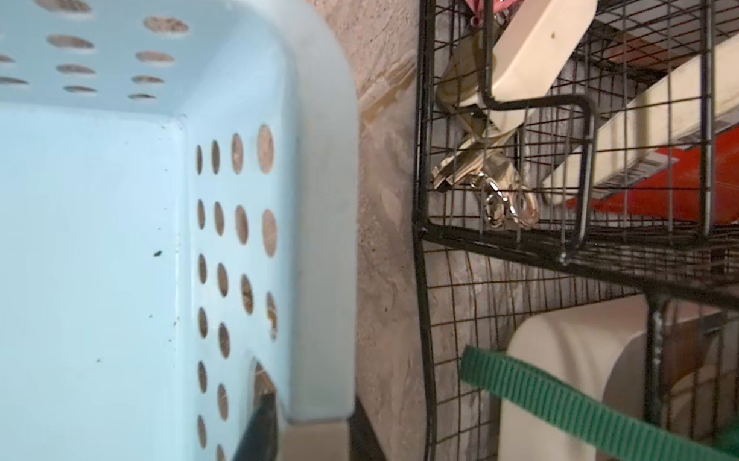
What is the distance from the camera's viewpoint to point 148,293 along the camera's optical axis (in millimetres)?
125

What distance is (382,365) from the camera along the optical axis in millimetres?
186

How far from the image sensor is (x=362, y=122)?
0.171 metres

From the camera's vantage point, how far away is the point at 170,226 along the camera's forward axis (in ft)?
0.413

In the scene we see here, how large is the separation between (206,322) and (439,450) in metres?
0.134

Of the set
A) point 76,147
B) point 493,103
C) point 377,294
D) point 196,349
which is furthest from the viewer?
point 377,294

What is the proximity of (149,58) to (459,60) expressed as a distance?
0.140 m

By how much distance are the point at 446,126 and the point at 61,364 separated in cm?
17.0

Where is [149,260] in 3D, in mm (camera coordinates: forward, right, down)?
(123, -71, 9)

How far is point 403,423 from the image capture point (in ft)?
0.642

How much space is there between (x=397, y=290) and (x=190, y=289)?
9.0 centimetres

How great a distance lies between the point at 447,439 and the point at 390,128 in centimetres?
13.7

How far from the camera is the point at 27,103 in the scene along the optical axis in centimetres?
9.5

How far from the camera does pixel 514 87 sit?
6.37 inches

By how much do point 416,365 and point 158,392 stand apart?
4.40 inches

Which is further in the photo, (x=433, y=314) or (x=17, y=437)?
(x=433, y=314)

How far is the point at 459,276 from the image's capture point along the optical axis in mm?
202

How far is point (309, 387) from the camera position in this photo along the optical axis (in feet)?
0.211

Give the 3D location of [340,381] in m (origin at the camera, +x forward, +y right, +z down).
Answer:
(0.067, -0.005, 0.022)

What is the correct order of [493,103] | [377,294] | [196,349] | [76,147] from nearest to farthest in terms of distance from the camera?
[76,147] → [196,349] → [493,103] → [377,294]

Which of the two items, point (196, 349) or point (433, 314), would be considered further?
point (433, 314)

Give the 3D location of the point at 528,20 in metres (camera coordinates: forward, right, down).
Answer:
(0.161, 0.061, -0.077)
